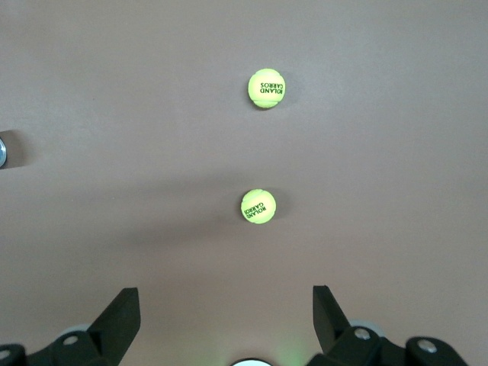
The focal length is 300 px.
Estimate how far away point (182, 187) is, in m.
0.61
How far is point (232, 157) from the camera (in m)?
0.60
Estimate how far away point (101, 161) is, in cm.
60.5
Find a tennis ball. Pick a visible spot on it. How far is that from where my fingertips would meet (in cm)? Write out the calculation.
Where the fingertips would meet: pixel (226, 291), depth ≈ 16.4 cm
Tennis ball: pixel (267, 83), depth ≈ 51.3 cm
Forward = object depth − fingertip depth = 51.3 − 16.4 = 34.9 cm
Right of the fingertips ≈ 4.8 cm
Down from the fingertips ≈ -23.5 cm
Distance = √(forward² + right² + down²) = √(34.9² + 4.8² + (-23.5)²) = 42.3 cm
